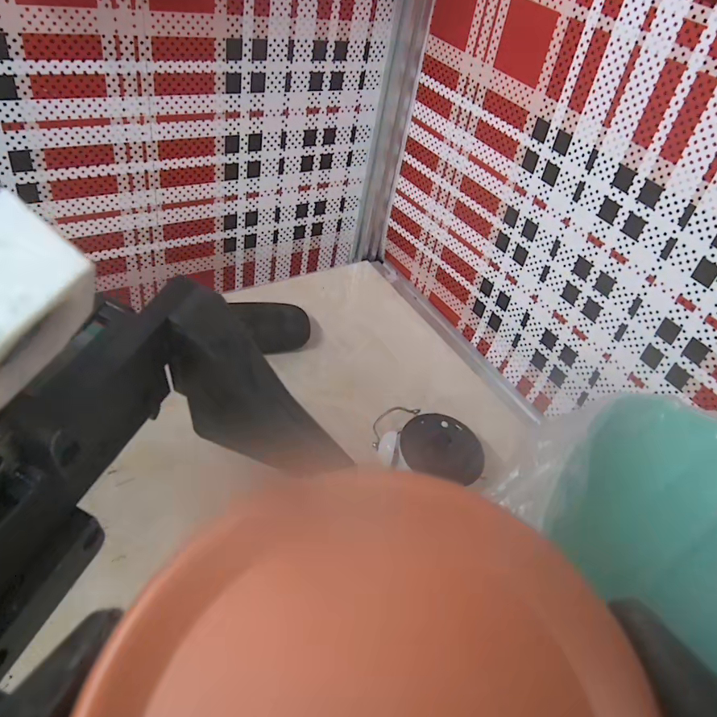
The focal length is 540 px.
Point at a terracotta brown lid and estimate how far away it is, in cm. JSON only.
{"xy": [367, 669], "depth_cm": 7.6}
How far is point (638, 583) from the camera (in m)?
0.364
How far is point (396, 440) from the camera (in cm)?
54.8
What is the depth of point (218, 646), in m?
0.076
